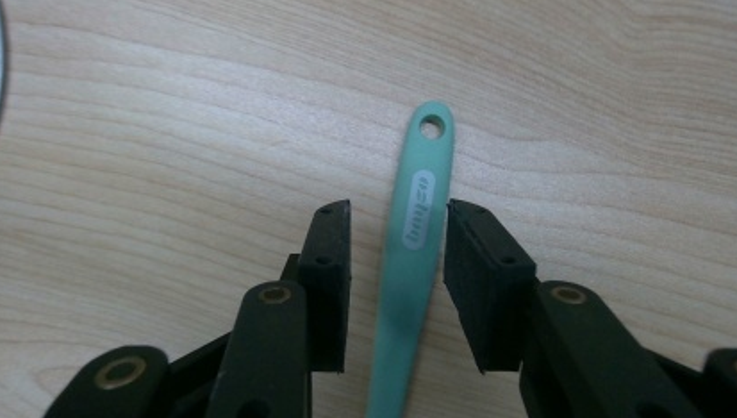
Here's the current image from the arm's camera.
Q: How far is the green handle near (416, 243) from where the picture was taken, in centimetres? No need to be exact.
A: 12 cm
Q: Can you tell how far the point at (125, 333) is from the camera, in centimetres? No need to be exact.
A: 13 cm
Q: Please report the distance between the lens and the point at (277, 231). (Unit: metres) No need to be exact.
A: 0.13 m
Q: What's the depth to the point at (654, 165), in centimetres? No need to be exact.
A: 13 cm
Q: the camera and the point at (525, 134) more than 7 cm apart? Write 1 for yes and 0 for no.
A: 1
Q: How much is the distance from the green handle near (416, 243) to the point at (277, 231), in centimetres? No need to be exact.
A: 5 cm
